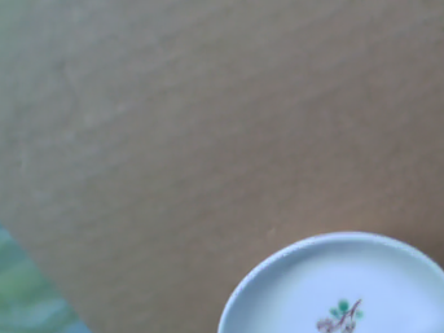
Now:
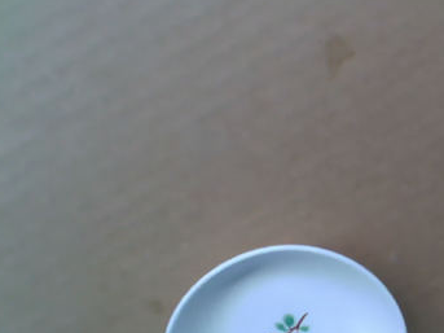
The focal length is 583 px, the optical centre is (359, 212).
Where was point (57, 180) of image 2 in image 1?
[148, 157]
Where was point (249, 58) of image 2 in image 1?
[363, 43]
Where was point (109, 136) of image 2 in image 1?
[206, 116]
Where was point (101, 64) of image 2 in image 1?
[207, 38]
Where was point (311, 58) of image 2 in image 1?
[429, 47]
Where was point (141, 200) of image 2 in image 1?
[232, 183]
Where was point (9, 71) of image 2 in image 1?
[108, 40]
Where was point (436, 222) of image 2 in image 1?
out of view
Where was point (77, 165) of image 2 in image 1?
[169, 143]
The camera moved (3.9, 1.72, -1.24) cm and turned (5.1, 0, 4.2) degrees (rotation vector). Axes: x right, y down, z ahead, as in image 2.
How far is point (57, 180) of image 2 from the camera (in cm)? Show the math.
Same point in image 1: (148, 157)
Lens distortion: small
Without the rotation = (148, 157) rotated by (-5.1, 0, -4.2) degrees = (147, 225)
Shift in x = 147 - 57 = 90 px
Pixels from centre = 147 - 359 = -212 px
Depth = (focal length · move right - pixels from centre · move ahead) / shift = (583 · 3.9 - (-212) · (-1.24)) / 90 = (2273.7 - 262.88) / 90 = 2010.82 / 90 = 22.3 cm
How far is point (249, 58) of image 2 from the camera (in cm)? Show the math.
Same point in image 1: (363, 43)
Lens distortion: small
Without the rotation = (363, 43) rotated by (-5.1, 0, -4.2) degrees = (353, 98)
Shift in x = 353 - 249 = 104 px
Pixels from centre = 353 - 359 = -6 px
Depth = (focal length · move right - pixels from centre · move ahead) / shift = (583 · 3.9 - (-6) · (-1.24)) / 104 = (2273.7 - 7.44) / 104 = 2266.26 / 104 = 21.8 cm
